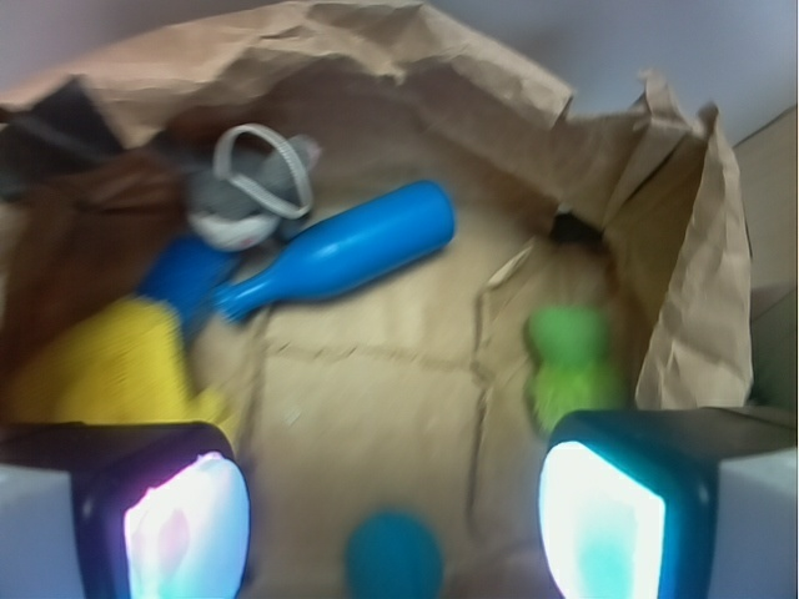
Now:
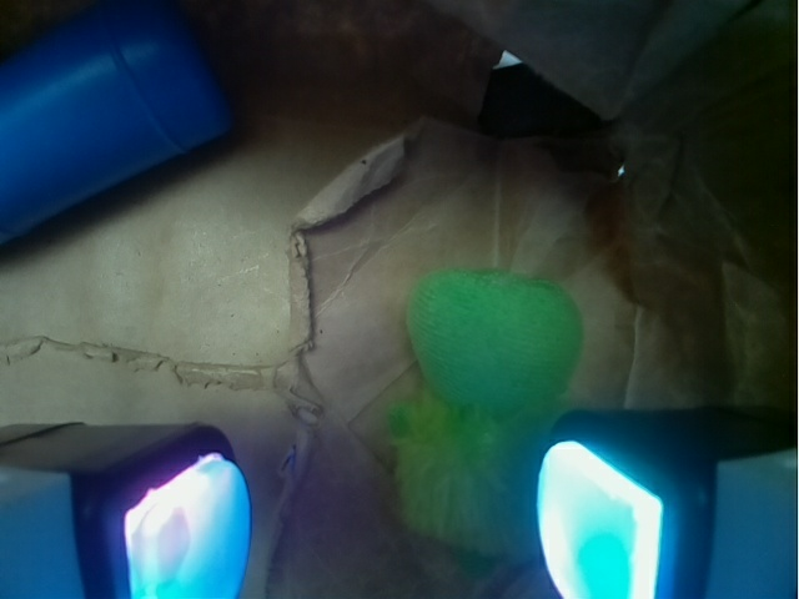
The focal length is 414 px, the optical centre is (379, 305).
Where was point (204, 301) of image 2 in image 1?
[434, 325]
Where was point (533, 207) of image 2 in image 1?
[581, 274]
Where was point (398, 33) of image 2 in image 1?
[512, 197]
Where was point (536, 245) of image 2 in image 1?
[584, 292]
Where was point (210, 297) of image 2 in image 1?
[436, 323]
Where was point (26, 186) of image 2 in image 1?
[371, 271]
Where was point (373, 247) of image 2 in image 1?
[511, 296]
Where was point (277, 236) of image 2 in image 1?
[465, 293]
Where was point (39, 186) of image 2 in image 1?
[376, 271]
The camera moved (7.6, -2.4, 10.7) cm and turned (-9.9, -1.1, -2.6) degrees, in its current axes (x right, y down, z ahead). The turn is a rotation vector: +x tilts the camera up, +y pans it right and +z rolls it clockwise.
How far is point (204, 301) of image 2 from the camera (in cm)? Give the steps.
In image 1: (434, 325)
Lens distortion: small
Corrected for the turn = (434, 325) rotated by (9.9, 1.1, 2.6) degrees = (443, 256)
Shift in x = 443 - 204 = 239 px
Pixels from centre = 443 - 379 = 64 px
Depth = (focal length * move right - pixels from centre * move ahead) / shift = (414 * 7.6 - 64 * 10.7) / 239 = (3146.4 - 684.8) / 239 = 2461.6 / 239 = 10.3 cm
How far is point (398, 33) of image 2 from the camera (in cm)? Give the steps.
In image 1: (512, 197)
Lens distortion: too large to triangulate
Depth by eye ≈ 10.2 cm
